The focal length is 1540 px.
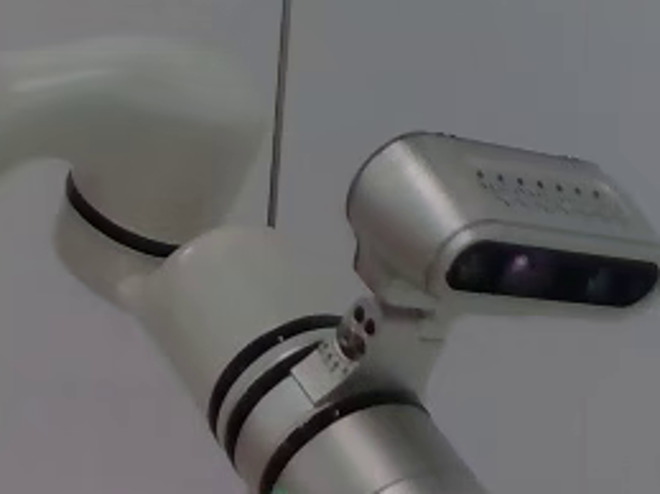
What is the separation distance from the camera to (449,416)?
31.78 inches

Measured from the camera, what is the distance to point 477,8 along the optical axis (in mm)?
790

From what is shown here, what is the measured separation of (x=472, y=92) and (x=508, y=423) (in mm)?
173

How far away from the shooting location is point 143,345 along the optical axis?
2.574 ft

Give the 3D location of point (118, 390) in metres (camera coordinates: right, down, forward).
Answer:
(-0.109, 0.074, 0.785)

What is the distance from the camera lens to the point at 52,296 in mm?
776

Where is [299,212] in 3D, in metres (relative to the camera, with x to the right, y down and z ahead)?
(-0.016, -0.018, 0.789)

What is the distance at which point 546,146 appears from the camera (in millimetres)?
801

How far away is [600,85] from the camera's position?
0.801 meters

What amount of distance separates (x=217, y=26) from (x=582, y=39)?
0.601 ft

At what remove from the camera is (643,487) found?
0.823m

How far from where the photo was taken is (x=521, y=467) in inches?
32.05

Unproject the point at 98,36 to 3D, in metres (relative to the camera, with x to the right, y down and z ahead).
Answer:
(-0.115, -0.104, 0.770)

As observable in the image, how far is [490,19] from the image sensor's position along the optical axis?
79.1 centimetres
